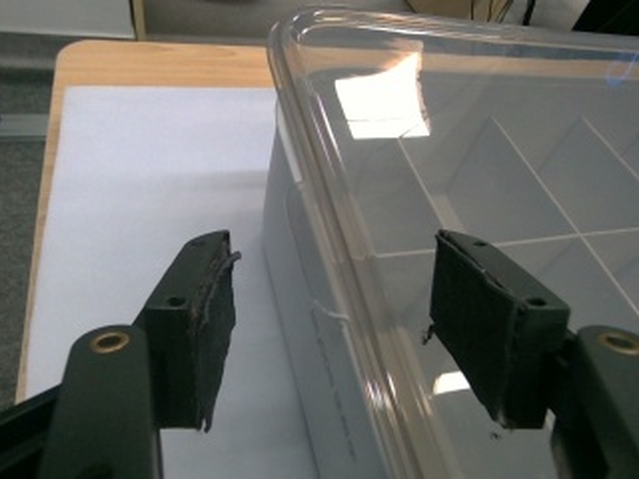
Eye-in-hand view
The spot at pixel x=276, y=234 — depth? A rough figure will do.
I'd say 0.18m.
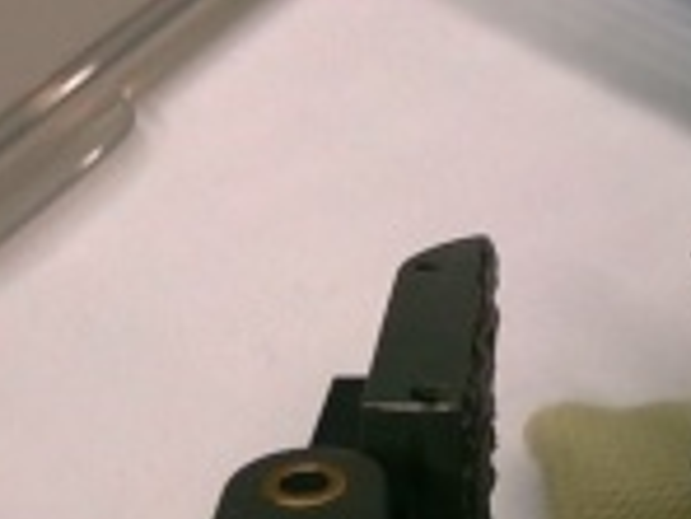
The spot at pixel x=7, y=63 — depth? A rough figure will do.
I'd say 0.19m.
